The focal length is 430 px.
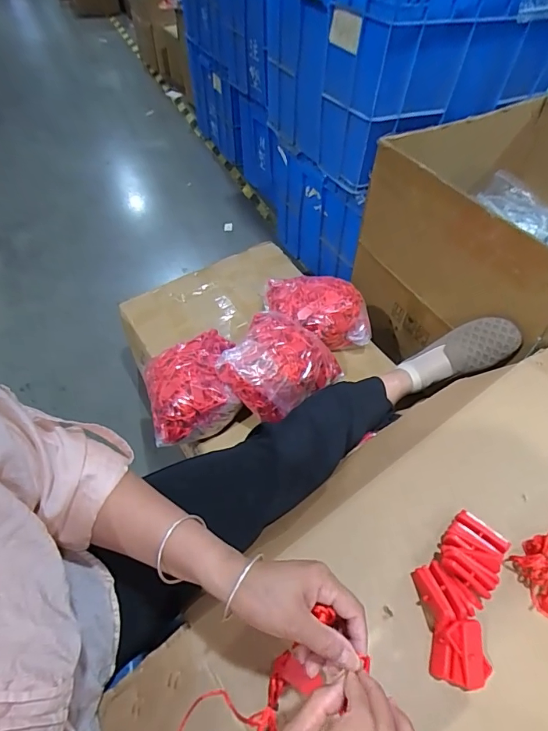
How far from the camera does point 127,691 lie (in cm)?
45.1

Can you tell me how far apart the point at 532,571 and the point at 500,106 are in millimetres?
1077

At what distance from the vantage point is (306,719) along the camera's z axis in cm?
30.4

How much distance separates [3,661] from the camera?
0.858 ft

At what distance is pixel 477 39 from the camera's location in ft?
2.970

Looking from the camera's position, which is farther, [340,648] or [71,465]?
[71,465]

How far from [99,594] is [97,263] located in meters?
1.342

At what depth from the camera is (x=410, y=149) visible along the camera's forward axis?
3.312 feet

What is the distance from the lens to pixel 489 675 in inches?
16.64

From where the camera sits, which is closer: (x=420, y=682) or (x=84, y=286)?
(x=420, y=682)

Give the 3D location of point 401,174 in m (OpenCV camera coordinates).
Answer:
(0.272, -0.408, 0.919)

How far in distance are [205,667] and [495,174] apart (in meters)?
1.334

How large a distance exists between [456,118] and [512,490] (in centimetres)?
91.0

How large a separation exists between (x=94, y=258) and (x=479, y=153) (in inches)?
49.98

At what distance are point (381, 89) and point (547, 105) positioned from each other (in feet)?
1.712

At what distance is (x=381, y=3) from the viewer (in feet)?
2.698

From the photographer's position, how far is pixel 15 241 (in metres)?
1.678

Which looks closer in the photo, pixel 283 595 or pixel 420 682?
pixel 283 595

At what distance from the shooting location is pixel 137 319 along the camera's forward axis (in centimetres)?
102.4

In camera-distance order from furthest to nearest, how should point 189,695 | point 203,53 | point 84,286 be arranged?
point 203,53
point 84,286
point 189,695

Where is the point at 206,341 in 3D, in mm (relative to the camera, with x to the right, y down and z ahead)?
(-134, -47, 854)

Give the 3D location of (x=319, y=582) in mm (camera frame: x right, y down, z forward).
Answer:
(36, 173, 341)

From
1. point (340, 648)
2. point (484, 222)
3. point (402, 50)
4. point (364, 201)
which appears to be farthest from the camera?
point (364, 201)
